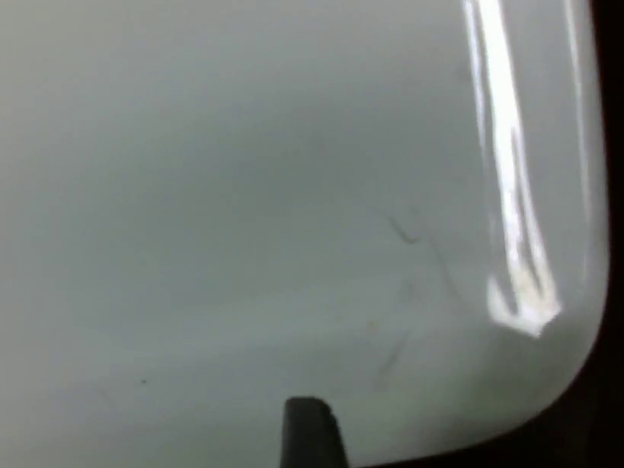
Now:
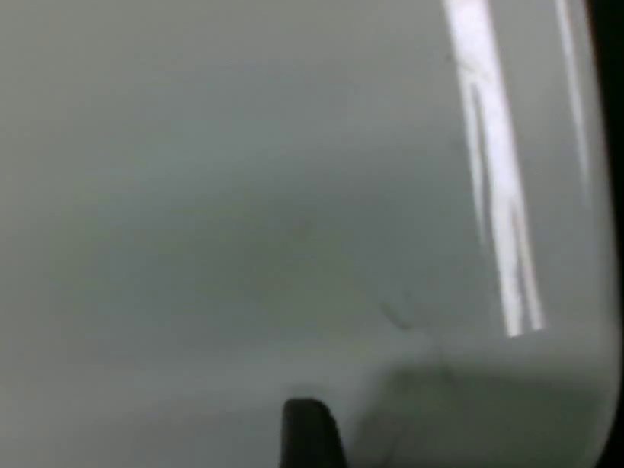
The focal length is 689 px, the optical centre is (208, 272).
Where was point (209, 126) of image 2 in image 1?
out of view
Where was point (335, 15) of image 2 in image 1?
out of view
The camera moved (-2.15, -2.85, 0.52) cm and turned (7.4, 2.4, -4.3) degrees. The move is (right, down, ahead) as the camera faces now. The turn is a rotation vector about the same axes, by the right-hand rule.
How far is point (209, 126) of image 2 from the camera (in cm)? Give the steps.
Same point in image 1: out of view, so can't triangulate
Depth by eye ≈ 12.5 cm
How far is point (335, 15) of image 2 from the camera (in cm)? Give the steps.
Same point in image 1: out of view, so can't triangulate
Depth by eye ≈ 11.6 cm
